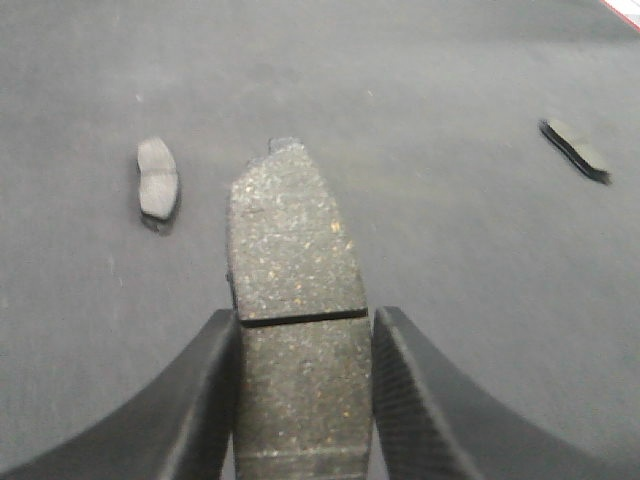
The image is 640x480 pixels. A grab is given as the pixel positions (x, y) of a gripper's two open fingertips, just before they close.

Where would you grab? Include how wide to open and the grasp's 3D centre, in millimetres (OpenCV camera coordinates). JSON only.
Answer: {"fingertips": [[127, 185], [189, 182]], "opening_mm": 54, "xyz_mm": [-137, -32, 459]}

